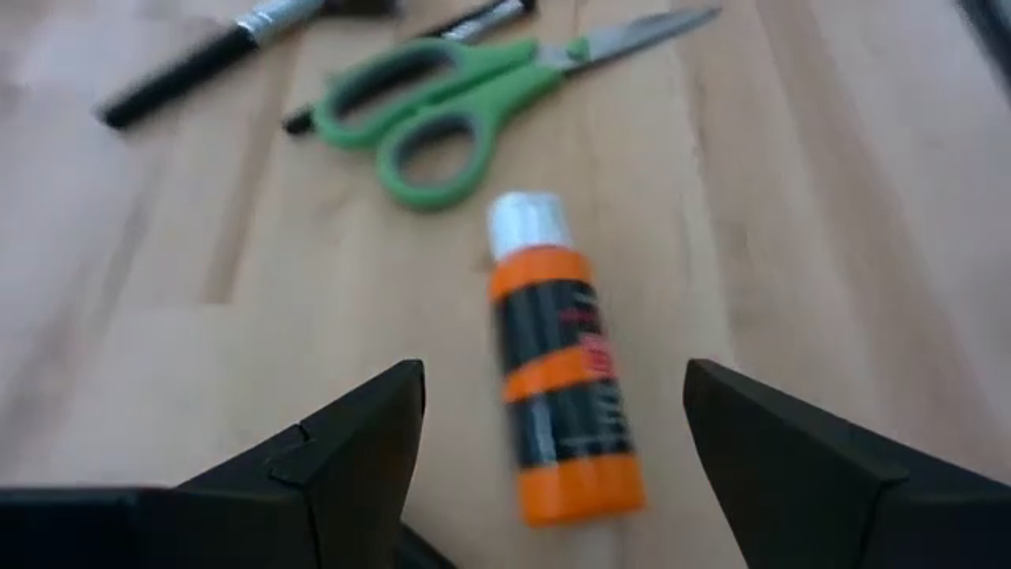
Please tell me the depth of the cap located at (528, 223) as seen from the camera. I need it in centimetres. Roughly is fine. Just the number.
16

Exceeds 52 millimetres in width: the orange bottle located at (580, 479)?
no

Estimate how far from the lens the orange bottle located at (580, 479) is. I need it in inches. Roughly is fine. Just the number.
5

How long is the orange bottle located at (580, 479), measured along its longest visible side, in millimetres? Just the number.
96

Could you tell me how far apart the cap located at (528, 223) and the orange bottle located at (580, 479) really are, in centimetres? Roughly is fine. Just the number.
8

